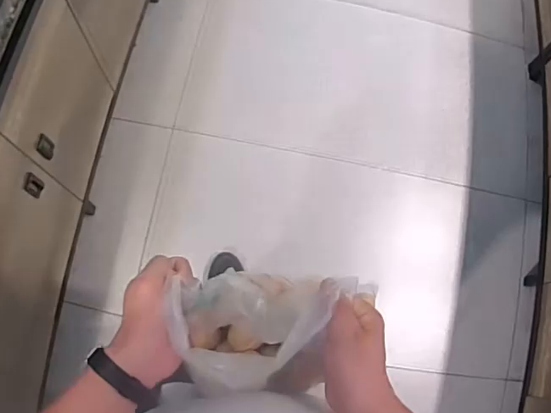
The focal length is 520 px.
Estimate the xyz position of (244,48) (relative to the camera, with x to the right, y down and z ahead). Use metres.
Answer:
(-0.103, -0.536, 1.719)

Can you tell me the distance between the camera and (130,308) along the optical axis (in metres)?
0.450

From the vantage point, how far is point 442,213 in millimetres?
1646

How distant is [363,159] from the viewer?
1.687 metres

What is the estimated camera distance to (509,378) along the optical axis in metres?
1.514

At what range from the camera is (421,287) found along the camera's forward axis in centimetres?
159.3

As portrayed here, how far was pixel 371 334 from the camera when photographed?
1.493 ft

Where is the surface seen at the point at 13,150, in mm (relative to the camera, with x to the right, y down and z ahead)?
(-524, -111, 949)

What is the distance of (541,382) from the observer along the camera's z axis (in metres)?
1.324

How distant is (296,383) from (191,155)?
1.175 m

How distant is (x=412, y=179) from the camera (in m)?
1.681

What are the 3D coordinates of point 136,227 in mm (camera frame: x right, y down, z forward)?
(-427, 67, 1566)

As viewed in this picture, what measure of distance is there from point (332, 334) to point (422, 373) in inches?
45.68

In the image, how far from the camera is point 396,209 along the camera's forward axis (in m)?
1.647
